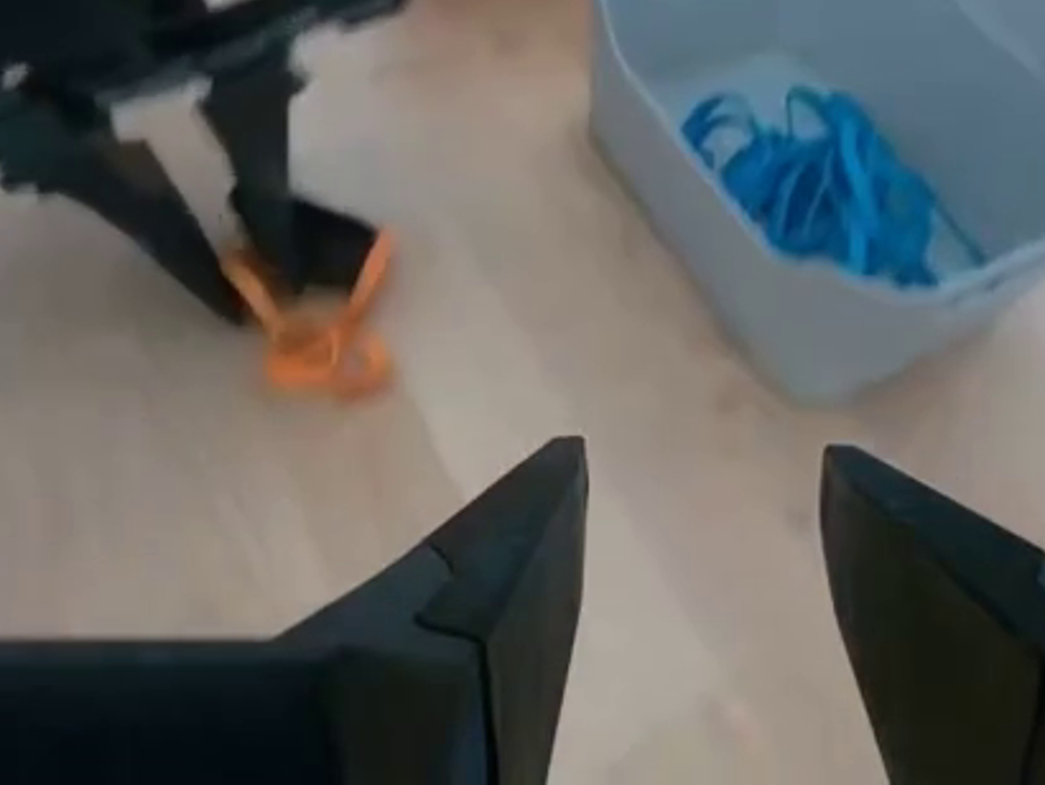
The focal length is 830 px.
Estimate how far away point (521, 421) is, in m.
0.289
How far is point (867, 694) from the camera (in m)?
0.090
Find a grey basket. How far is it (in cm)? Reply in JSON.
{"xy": [829, 16], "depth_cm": 39.0}
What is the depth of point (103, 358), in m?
0.278
